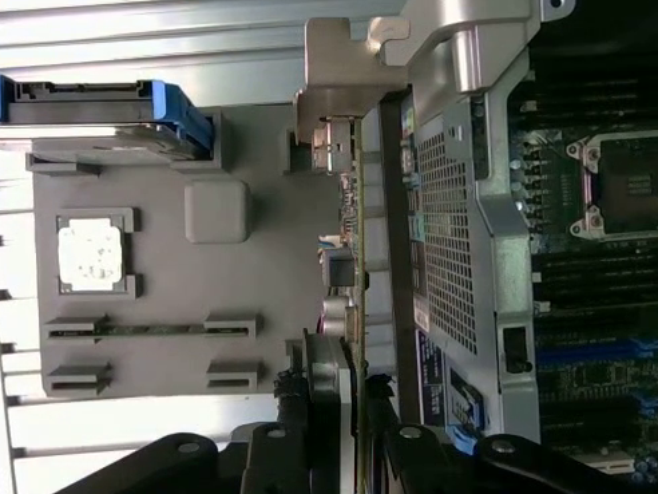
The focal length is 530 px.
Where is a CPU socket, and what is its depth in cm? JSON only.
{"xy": [641, 174], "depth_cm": 36.9}
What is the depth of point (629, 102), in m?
0.37
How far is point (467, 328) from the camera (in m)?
0.26
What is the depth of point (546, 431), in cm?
38.0
